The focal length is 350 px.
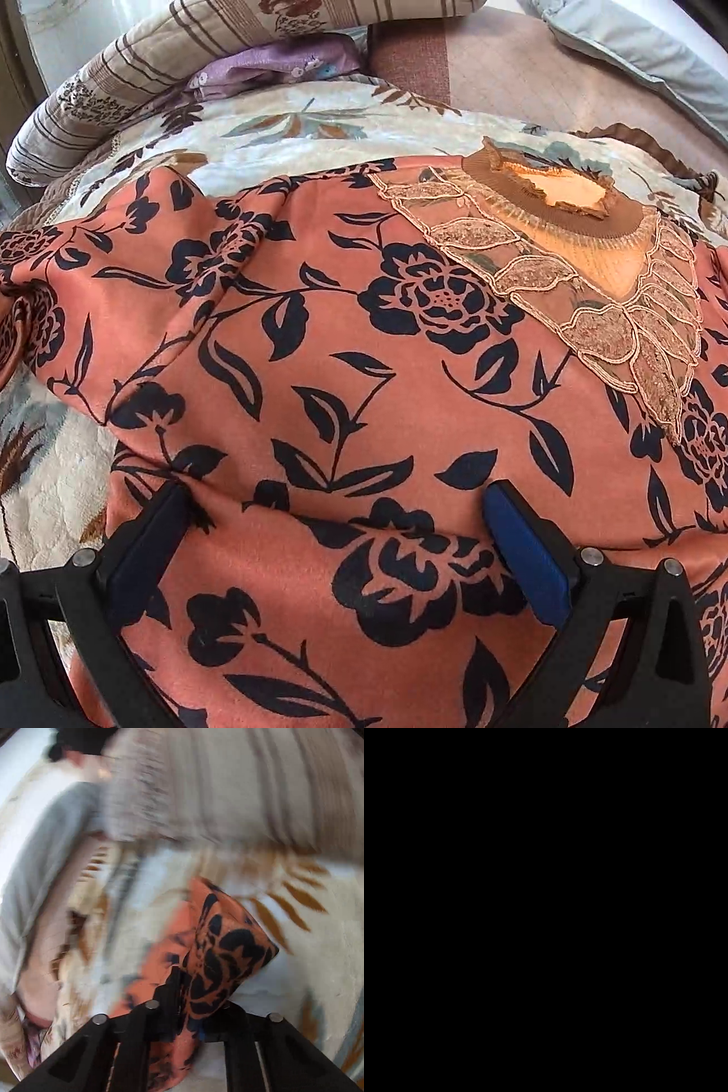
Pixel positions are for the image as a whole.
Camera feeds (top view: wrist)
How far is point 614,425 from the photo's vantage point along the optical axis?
116mm

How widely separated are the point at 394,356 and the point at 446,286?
48 mm

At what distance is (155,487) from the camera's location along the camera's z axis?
9.2 centimetres

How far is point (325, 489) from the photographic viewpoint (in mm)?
103

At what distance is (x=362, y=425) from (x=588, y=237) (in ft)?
0.628

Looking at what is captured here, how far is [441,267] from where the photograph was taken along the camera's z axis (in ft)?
0.528

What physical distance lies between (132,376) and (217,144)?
0.960ft

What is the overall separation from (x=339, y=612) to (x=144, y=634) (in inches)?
2.50

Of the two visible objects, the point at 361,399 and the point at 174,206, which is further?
the point at 174,206

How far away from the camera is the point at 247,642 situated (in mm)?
68

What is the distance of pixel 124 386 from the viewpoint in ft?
0.356

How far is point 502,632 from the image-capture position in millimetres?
71

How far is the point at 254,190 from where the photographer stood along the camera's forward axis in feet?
0.665

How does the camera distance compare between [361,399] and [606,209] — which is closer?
[361,399]

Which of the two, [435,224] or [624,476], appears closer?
[624,476]

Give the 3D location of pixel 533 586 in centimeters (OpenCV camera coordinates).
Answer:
(4.6, 5.7, 6.8)

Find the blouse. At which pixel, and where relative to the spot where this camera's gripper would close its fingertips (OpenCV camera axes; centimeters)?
(336, 365), offset (0.1, -4.3, 0.2)

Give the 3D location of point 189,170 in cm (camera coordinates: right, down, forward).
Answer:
(-15.0, -17.6, 24.3)
